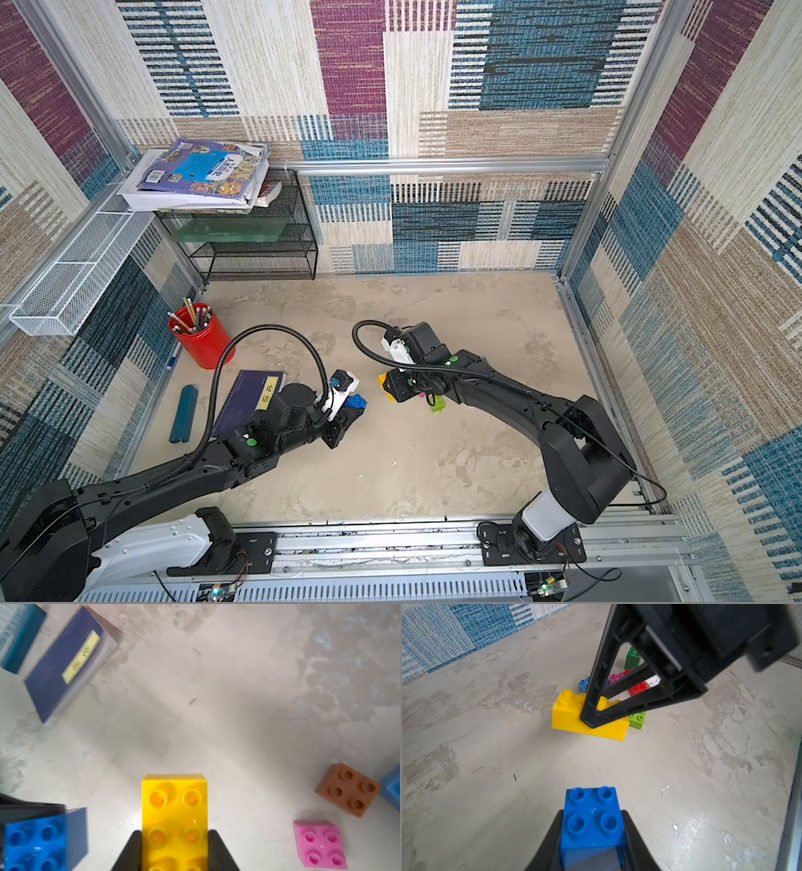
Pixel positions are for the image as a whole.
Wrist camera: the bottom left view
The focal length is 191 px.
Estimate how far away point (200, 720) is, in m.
0.248
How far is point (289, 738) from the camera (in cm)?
20.8
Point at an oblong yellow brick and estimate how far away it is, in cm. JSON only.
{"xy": [174, 802], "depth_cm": 8.7}
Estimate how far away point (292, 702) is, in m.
0.213
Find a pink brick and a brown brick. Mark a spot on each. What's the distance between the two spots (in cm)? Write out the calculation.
Pink brick: pixel (320, 845), depth ~ 16.5 cm
Brown brick: pixel (348, 789), depth ~ 16.6 cm
Difference across the image ~ 5.2 cm
Depth difference = 16.6 - 16.5 = 0.1 cm
Distance = sqrt(difference across the image**2 + depth difference**2) = sqrt(5.2**2 + 0.1**2) = 5.2 cm
